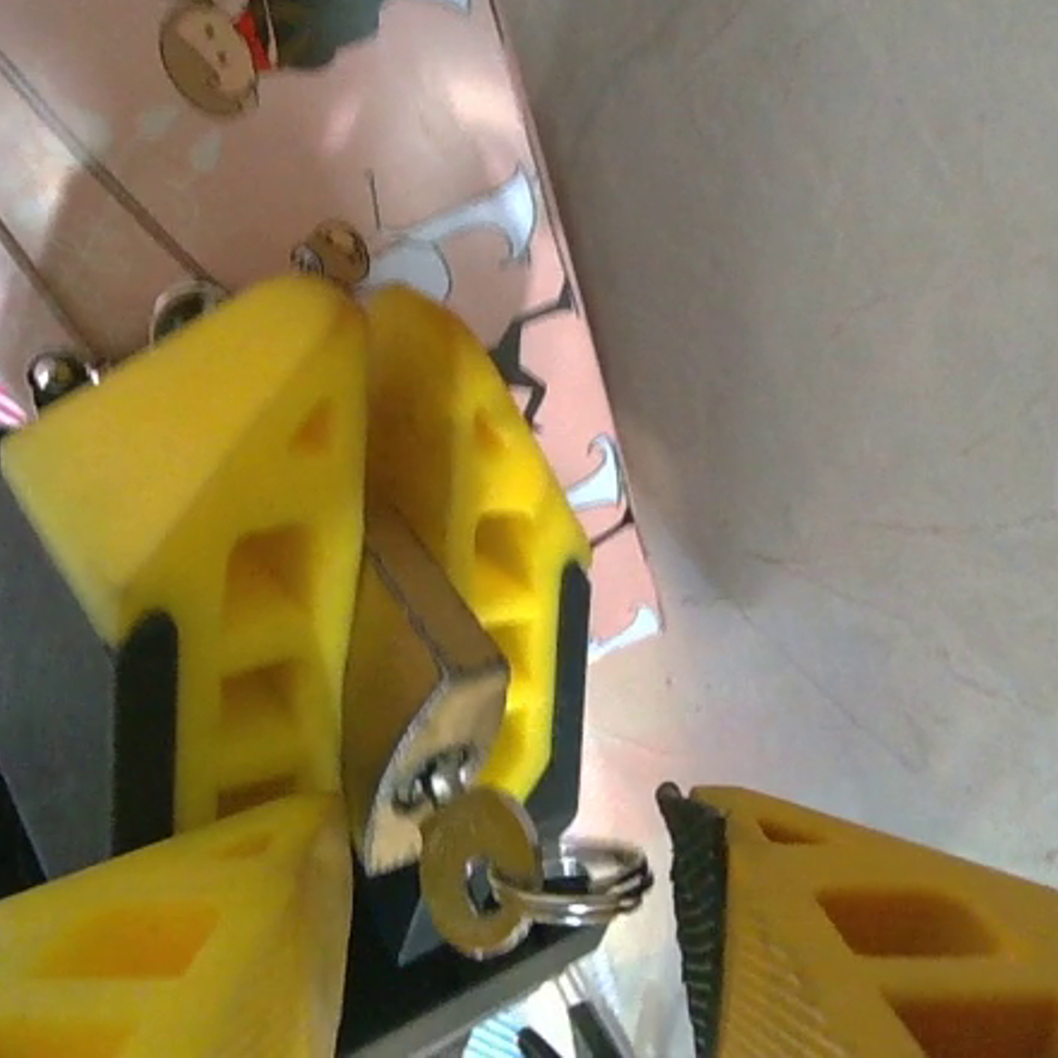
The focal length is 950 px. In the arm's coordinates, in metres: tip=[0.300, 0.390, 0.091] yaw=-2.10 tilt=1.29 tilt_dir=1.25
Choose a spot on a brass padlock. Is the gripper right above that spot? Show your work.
Brass padlock: pixel (418, 680)
Where the gripper would land: (512, 841)
Offset right in the image ≈ -0.009 m
Offset up in the image ≈ 0.016 m
Image right, in the arm's axes = (cos(yaw), sin(yaw)) = (cos(-2.10), sin(-2.10)) = (-0.505, -0.863)
Image up, in the arm's axes = (-sin(yaw), cos(yaw)) = (0.863, -0.505)
Move = offset right · image right + offset up · image up = -0.009 · (-0.505, -0.863) + 0.016 · (0.863, -0.505) = (0.018, 0.000) m
Target = tip + move = (0.300, 0.390) + (0.018, 0.000) = (0.318, 0.390) m
Distance to move = √(0.018² + 0.000²) = 0.018 m
Lined up (within 0.02 m)? 0.018 < 0.02, so yes
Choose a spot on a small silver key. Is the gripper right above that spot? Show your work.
Small silver key: pixel (481, 874)
Where the gripper would land: (512, 841)
Offset right in the image ≈ -0.001 m
Offset up in the image ≈ -0.008 m
Image right, in the arm's axes = (cos(yaw), sin(yaw)) = (cos(-2.10), sin(-2.10)) = (-0.505, -0.863)
Image up, in the arm's axes = (-sin(yaw), cos(yaw)) = (0.863, -0.505)
Move = offset right · image right + offset up · image up = -0.001 · (-0.505, -0.863) + (-0.008) · (0.863, -0.505) = (-0.006, 0.005) m
Target = tip + move = (0.300, 0.390) + (-0.006, 0.005) = (0.294, 0.395) m
Distance to move = √((-0.006)² + 0.005²) = 0.008 m
Lined up (within 0.02 m)? 0.008 < 0.02, so yes
